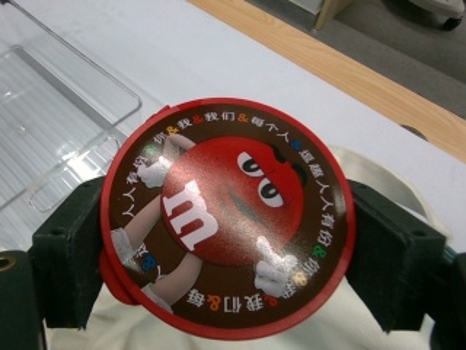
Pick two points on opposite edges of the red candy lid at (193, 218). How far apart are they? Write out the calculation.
True size ≈ 6.1 cm
Edges: (101, 218), (354, 218)
Size in pixels = 354 − 101 = 253 px
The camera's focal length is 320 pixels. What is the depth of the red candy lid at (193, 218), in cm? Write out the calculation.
Depth = focal length × true size ÷ size in pixels = 320 × 6.1 ÷ 253 = 7.7 cm
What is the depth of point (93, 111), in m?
0.360
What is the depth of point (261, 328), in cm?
6.9
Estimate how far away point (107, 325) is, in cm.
22.7
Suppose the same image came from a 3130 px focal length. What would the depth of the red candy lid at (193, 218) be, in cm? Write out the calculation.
Depth = focal length × true size ÷ size in pixels = 3130 × 6.1 ÷ 253 = 75.5 cm
